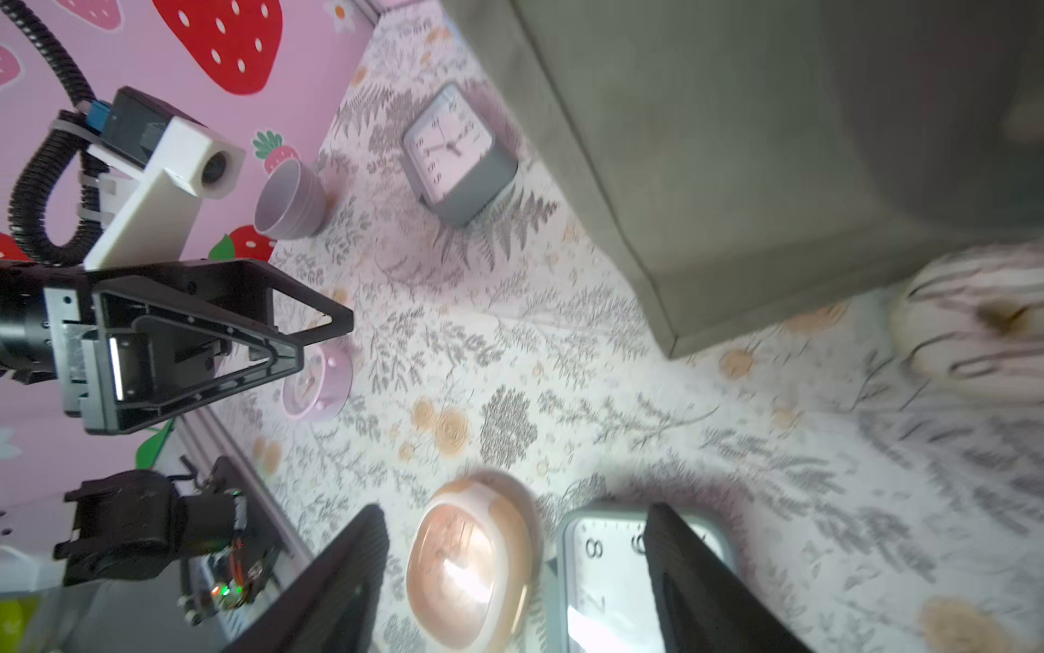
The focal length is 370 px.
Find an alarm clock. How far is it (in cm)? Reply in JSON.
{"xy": [458, 166], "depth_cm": 39.8}
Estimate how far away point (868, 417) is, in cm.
20.3
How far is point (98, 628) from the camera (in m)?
0.570
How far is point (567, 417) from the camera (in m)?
0.290
